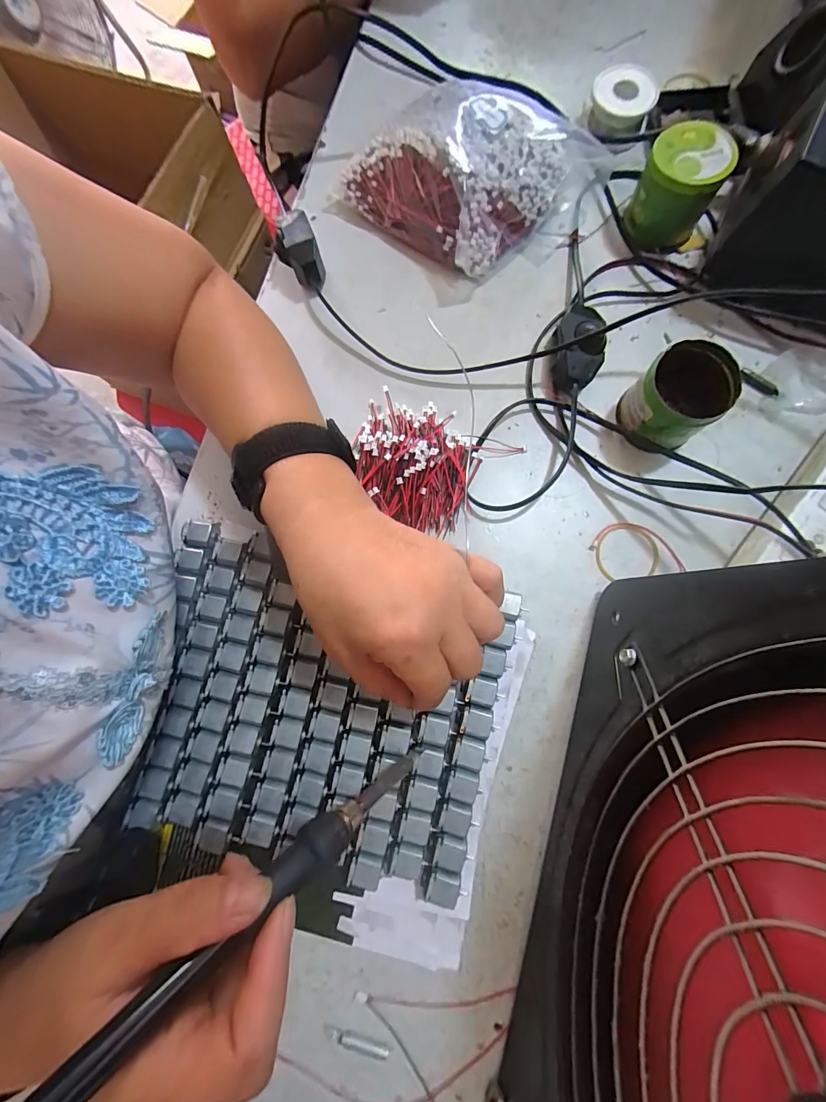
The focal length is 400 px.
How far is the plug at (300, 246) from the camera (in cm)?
32.8
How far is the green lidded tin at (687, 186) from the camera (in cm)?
31.3
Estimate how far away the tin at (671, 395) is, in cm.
28.5
